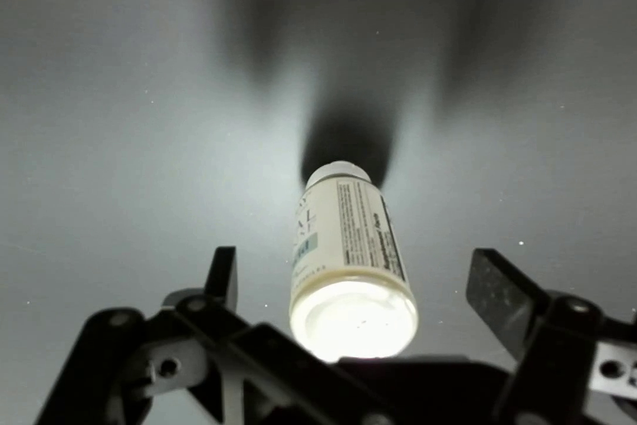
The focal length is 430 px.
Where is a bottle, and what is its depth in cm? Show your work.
Location: (352, 313)
Edge pixels: (292, 265), (399, 255)
Size in pixels = √((399 - 292)² + (265 - 255)²) = 107 px
Real size ≈ 4.4 cm
Distance from the camera = focal length × real size / size in pixels = 430 × 4.4 / 107 = 17.7 cm
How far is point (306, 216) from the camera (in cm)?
20.6
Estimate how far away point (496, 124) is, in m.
0.232
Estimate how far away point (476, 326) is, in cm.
31.2
